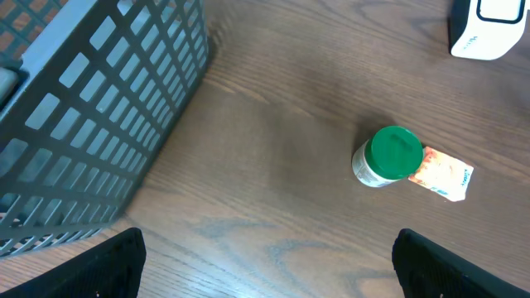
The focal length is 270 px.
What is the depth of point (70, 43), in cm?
16.9
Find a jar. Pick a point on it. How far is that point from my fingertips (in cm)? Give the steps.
Where the fingertips would meet: at (264, 244), depth: about 9.5 cm
Jar: at (387, 160), depth: about 33.0 cm
Ahead = object depth - fingertip depth = 33.0 - 9.5 = 23.5 cm
Right of the fingertips: about 14.8 cm
Down from the fingertips: about -2.0 cm
Total distance = sqrt(ahead^2 + right^2 + down^2) = sqrt(23.5^2 + 14.8^2 + (-2.0)^2) = 27.8 cm
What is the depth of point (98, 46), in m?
0.198
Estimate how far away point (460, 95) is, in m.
0.451
